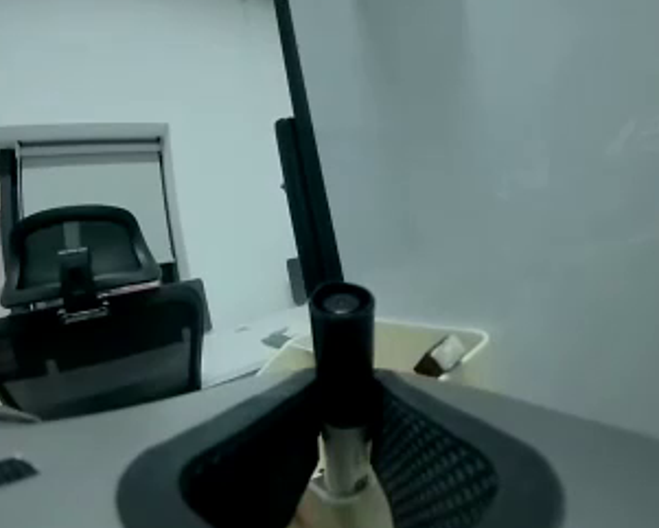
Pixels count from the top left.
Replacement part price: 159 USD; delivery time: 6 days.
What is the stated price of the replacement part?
The stated price of the replacement part is 159 USD.
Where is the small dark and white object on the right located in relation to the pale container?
Inside the pale container.
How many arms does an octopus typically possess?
An octopus typically possesses eight arms.
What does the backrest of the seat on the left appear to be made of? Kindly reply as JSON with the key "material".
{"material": "mesh fabric"}
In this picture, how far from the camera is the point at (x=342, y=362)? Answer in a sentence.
I'd say 3.8in.
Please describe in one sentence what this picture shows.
The picture shows a close view of a dark gripper around an upright black cylindrical object at a grey surface, with a cream container, a thin dark upright panel and a black office chair beyond it.
